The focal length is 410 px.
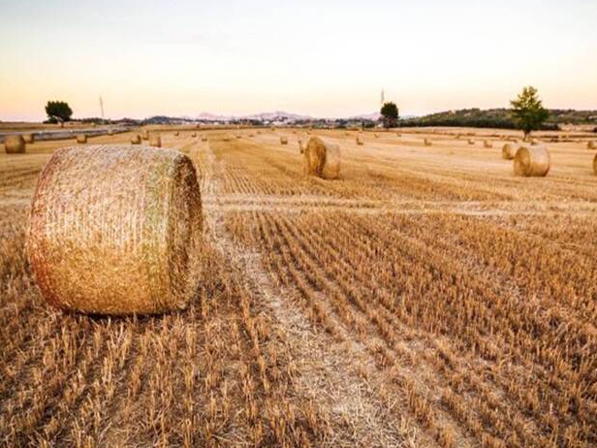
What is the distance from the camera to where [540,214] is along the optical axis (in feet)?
38.0

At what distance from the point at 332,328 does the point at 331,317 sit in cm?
33

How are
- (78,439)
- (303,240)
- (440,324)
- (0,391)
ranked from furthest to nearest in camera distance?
(303,240), (440,324), (0,391), (78,439)

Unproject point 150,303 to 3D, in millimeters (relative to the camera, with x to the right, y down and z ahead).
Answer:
(-1885, 1013, 5446)

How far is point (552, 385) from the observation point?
406cm

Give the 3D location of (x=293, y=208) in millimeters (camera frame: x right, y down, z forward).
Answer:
(-139, -453, 12423)

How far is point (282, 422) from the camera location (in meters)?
3.54

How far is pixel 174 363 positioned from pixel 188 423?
3.71 ft

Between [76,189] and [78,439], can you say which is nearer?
[78,439]

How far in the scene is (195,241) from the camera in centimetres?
667

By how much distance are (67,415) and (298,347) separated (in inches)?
90.8

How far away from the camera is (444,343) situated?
4822 millimetres

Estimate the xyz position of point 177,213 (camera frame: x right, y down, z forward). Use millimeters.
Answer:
(-1676, -144, 5905)

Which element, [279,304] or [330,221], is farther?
[330,221]

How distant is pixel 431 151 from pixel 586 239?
1154 inches

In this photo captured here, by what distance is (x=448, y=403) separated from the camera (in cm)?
382

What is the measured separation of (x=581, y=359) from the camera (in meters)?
4.52

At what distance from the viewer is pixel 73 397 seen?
12.9ft

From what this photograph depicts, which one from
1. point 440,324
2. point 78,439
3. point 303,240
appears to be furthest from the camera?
point 303,240

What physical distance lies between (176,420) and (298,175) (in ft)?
53.6

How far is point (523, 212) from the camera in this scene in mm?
11915

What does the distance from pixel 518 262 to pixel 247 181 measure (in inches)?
470

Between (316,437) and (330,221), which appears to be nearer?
(316,437)
